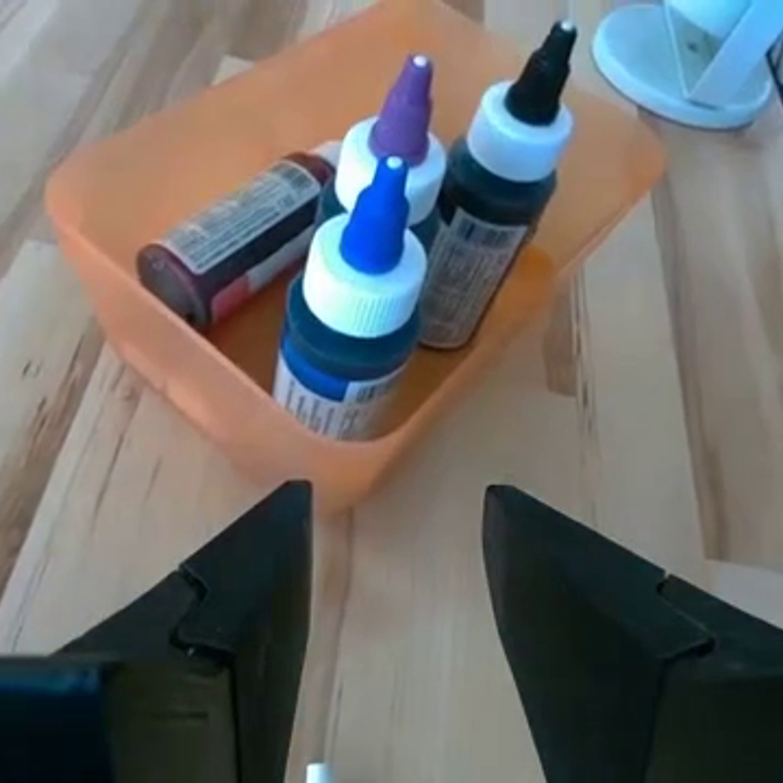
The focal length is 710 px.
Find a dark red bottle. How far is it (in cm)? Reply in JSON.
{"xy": [227, 229], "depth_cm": 23.1}
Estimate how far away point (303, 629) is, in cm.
9.4
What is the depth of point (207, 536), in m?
0.219
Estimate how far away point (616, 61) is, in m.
0.387
